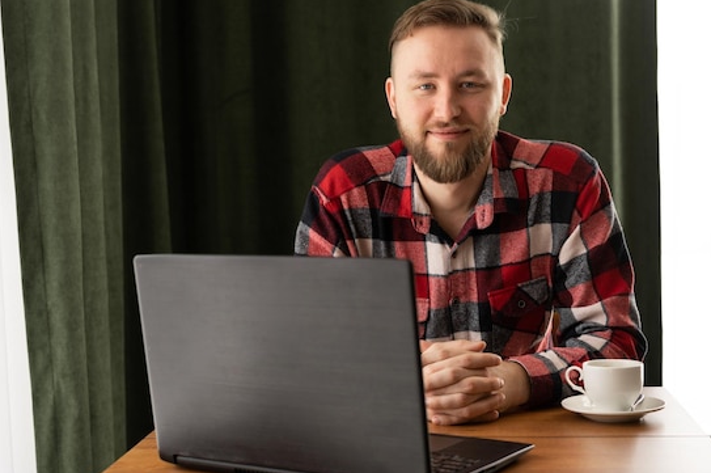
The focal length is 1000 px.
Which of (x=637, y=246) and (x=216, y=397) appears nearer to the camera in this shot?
(x=216, y=397)

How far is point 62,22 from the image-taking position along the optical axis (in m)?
2.19

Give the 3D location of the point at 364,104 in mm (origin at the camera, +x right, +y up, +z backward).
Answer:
(29, 426, -3231)

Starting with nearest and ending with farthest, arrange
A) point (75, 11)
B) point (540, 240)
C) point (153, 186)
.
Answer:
point (540, 240), point (75, 11), point (153, 186)

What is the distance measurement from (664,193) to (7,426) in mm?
2068

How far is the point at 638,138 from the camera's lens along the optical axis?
3.15 meters

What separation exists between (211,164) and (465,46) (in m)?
1.52

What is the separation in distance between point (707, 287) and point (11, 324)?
1995mm

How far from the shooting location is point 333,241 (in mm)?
1937

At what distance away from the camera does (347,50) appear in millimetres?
3210

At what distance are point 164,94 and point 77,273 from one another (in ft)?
3.39

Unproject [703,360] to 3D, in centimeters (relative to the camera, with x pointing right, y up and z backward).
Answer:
(104, -37, -302)

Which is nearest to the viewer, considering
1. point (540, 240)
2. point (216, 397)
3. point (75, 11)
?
point (216, 397)

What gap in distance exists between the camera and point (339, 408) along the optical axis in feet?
3.42

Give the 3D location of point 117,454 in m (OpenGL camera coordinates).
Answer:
(-0.60, -0.55, -2.53)

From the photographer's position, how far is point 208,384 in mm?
1122

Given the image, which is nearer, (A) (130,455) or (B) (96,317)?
(A) (130,455)

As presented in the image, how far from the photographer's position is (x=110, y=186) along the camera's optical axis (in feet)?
8.44

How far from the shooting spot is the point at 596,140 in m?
3.17

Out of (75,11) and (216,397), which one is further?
(75,11)

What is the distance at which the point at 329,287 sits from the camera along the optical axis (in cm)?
102

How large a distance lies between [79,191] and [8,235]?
0.77ft

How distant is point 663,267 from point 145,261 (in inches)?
92.7
